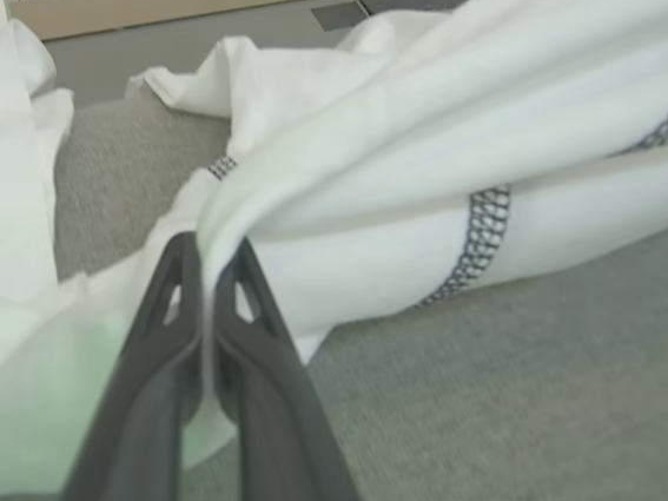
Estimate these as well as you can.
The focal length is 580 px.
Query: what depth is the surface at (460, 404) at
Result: It's roughly 16.9 centimetres from the lens.
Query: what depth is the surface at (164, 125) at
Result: It's roughly 20.5 centimetres from the lens.
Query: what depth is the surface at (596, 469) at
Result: It's roughly 16.9 centimetres from the lens.
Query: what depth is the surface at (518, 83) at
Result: It's roughly 13.4 centimetres from the lens.
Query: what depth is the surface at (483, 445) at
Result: It's roughly 16.4 centimetres from the lens.
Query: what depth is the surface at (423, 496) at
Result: It's roughly 15.3 centimetres from the lens.
